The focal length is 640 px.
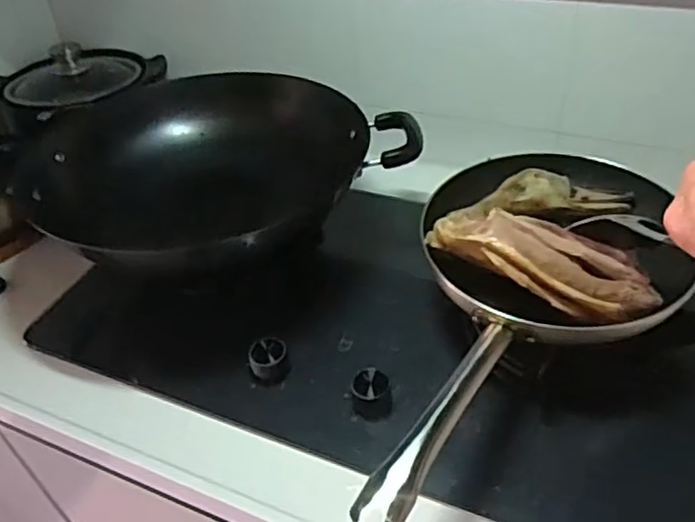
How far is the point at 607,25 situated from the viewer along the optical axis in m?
0.823

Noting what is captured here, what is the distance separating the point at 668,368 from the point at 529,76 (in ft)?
1.446

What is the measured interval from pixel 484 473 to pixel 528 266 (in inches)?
7.89

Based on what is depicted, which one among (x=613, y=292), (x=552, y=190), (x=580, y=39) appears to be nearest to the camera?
(x=613, y=292)

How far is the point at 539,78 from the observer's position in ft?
2.879

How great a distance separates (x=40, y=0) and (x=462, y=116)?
0.748 meters

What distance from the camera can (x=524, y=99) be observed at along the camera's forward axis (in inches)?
35.37

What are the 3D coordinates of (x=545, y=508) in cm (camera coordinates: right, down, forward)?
(17.7, 22.1, 57.4)

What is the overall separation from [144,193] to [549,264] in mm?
539

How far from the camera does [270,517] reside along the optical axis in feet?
1.923

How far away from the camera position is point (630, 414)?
0.622 m

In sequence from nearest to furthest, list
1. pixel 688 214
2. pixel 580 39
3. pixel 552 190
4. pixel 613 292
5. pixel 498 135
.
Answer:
pixel 688 214, pixel 613 292, pixel 552 190, pixel 580 39, pixel 498 135

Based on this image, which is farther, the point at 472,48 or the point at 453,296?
the point at 472,48

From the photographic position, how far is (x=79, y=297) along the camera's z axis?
833mm

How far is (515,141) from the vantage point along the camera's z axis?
92.3 centimetres

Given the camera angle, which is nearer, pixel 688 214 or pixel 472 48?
pixel 688 214

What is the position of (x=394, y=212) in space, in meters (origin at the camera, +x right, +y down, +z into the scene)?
(0.066, -0.068, 0.904)

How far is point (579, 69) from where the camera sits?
0.855 meters

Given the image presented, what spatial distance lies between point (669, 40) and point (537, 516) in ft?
1.978

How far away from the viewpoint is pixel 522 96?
35.37 inches

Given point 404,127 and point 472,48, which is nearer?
point 404,127

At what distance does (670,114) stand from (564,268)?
39.6cm

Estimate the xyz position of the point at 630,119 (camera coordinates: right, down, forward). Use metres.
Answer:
(0.378, -0.189, 0.860)
